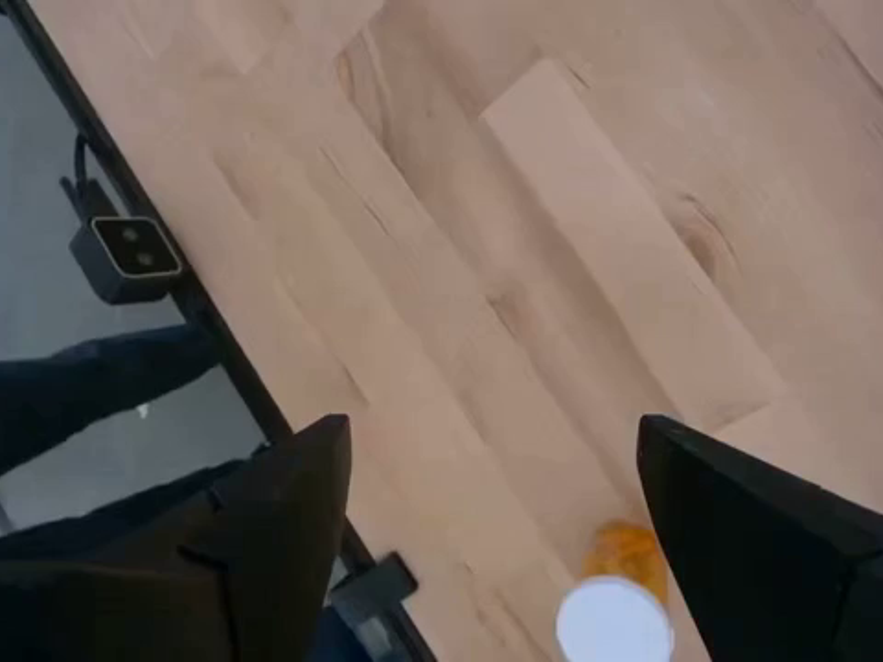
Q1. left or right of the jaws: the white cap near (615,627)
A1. Right.

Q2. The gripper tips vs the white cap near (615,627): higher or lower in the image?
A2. Higher.

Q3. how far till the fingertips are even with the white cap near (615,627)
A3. 0.086 metres.

